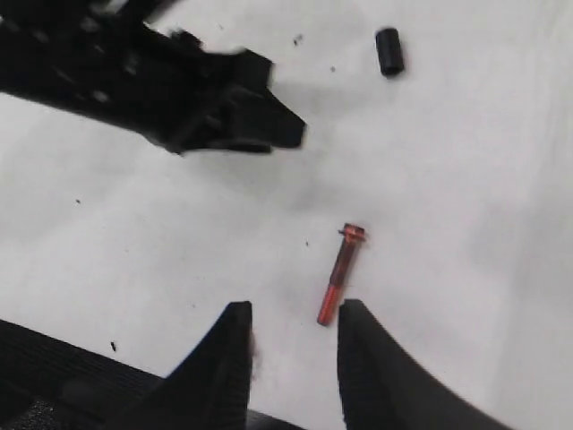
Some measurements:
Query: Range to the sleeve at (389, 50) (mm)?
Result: Approximately 314mm
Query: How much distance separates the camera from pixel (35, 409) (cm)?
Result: Approximately 34cm
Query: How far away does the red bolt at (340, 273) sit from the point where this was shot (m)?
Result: Approximately 0.30m
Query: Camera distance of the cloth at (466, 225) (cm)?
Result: Approximately 29cm
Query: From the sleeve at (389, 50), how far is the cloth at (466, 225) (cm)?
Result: Approximately 13cm
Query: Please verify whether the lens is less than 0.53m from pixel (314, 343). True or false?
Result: True
